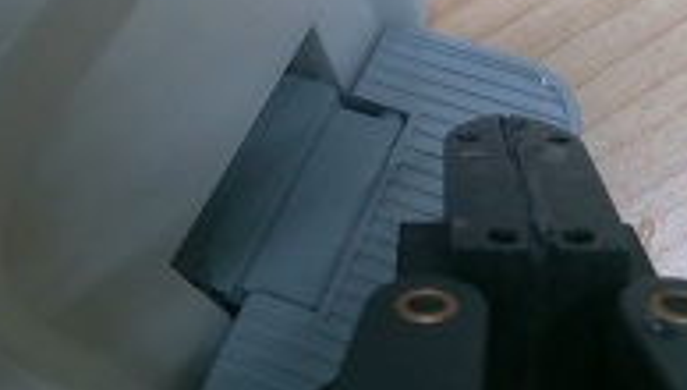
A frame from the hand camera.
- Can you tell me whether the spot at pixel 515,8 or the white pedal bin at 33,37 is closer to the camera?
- the white pedal bin at 33,37
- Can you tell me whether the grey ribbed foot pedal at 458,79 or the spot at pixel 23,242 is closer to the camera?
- the spot at pixel 23,242
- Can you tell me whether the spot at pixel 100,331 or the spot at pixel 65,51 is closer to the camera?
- the spot at pixel 65,51
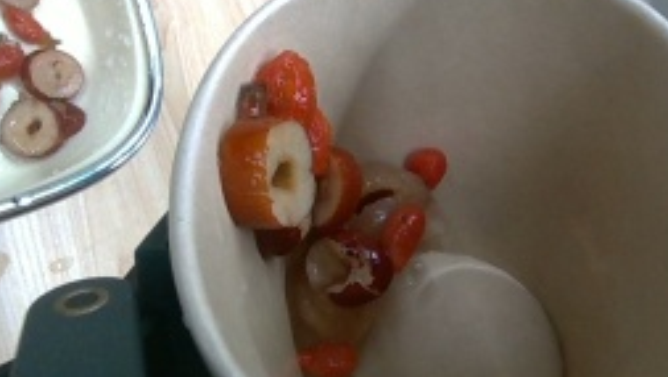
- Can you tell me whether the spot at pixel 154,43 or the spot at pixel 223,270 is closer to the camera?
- the spot at pixel 223,270
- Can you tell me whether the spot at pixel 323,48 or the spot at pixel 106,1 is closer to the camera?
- the spot at pixel 323,48
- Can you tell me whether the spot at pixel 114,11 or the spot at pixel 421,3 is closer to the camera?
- the spot at pixel 421,3
